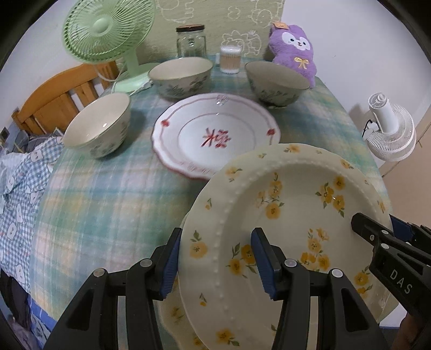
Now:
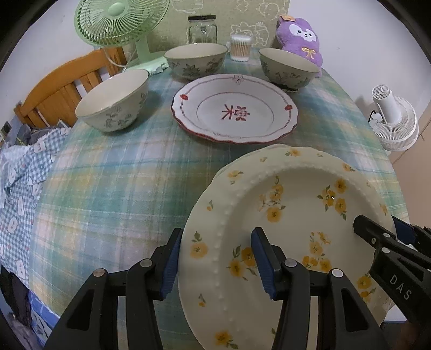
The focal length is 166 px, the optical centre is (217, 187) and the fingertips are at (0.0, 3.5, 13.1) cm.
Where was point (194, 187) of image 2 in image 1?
[172, 218]
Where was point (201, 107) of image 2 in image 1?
[182, 132]
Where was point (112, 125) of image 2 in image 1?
[97, 154]
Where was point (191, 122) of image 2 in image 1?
[169, 153]
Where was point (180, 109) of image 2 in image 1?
[159, 139]
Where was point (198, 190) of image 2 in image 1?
[176, 220]
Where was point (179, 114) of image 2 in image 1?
[158, 144]
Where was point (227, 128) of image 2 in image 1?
[206, 157]
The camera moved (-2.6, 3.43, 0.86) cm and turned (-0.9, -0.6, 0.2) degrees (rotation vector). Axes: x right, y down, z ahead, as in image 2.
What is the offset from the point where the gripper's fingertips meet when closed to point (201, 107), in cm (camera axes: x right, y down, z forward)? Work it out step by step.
Same point in image 1: (182, 132)
Lens distortion: too large to triangulate
Depth by eye ≈ 23.0 cm
Right of the camera ≈ -2.3 cm
Down from the camera ≈ -12.3 cm
Offset = (right, down, depth) − fingertips = (-2.3, -12.3, 23.0) − (0.0, 3.5, 13.1) = (-2.3, -15.8, 9.9) cm
Would the fingertips close on that exact spot? no
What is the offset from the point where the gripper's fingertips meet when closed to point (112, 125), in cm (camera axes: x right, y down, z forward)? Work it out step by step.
Same point in image 1: (97, 154)
Lens distortion: too large to triangulate
Depth by eye ≈ 18.0 cm
Right of the camera ≈ -14.2 cm
Down from the camera ≈ -8.4 cm
Offset = (right, down, depth) − fingertips = (-14.2, -8.4, 18.0) − (0.0, 3.5, 13.1) = (-14.2, -11.9, 4.9) cm
Would the fingertips close on that exact spot? no
